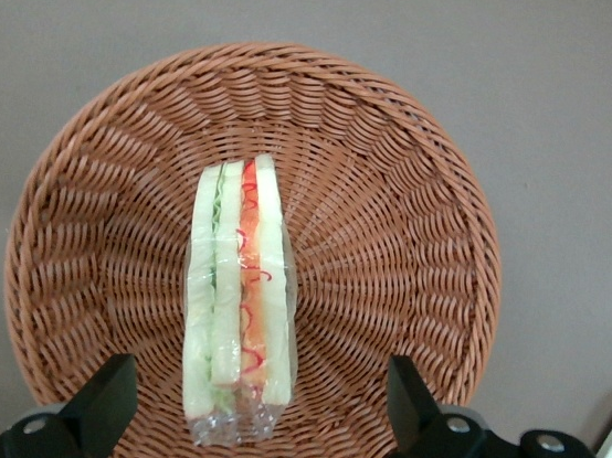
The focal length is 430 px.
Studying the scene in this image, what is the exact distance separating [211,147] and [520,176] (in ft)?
0.728

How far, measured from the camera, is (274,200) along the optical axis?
242 mm

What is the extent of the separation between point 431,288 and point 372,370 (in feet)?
0.237

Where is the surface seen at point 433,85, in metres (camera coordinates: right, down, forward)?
(0.090, -0.101, 0.301)

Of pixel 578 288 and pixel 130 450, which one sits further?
pixel 578 288

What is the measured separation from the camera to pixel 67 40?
0.280 m

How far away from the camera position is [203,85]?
0.247 metres

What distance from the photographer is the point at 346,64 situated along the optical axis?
0.239 m

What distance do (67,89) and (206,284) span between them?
0.179 metres

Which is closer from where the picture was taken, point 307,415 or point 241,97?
point 241,97

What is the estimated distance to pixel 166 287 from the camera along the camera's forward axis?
29.0 cm

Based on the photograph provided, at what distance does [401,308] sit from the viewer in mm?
304

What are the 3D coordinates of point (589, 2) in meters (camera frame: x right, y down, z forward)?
(0.198, -0.159, 0.302)

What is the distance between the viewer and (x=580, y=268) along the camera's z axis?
326 mm

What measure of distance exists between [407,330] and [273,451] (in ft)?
0.413

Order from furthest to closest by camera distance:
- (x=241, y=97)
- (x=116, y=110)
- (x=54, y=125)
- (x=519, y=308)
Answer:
(x=519, y=308) > (x=54, y=125) > (x=241, y=97) > (x=116, y=110)

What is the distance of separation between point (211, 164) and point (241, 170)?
0.119ft

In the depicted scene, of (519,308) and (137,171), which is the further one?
(519,308)

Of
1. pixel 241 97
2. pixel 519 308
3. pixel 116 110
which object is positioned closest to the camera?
pixel 116 110

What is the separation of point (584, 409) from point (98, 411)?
0.365m

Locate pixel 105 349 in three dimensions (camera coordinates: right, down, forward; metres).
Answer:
(-0.136, 0.082, 0.287)

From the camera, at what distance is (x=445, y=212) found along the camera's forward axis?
26.6 centimetres

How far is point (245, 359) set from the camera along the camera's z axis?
18.9 cm
